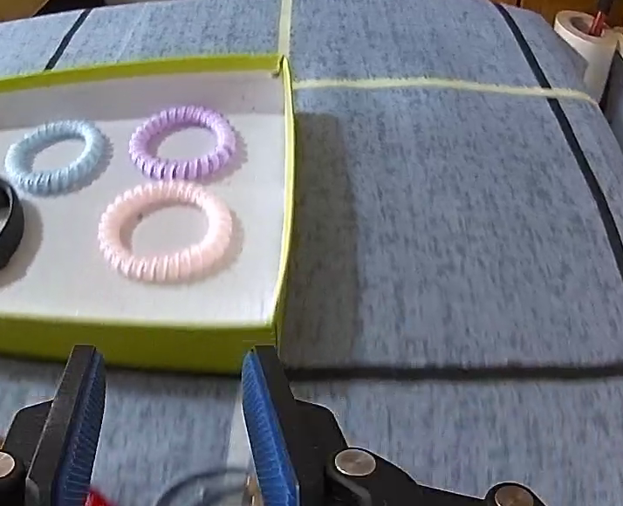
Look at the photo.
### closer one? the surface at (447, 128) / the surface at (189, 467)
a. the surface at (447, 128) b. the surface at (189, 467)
b

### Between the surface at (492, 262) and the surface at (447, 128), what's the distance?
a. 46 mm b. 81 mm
b

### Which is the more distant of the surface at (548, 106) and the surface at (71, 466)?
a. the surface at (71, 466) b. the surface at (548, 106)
b

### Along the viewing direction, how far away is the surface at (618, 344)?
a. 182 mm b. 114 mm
a

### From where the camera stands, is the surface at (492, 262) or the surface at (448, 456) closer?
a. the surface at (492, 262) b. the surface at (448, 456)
b

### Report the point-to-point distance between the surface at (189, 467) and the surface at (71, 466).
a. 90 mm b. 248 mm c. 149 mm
a

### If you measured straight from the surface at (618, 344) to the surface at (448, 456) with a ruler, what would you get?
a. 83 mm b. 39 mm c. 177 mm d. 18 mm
a

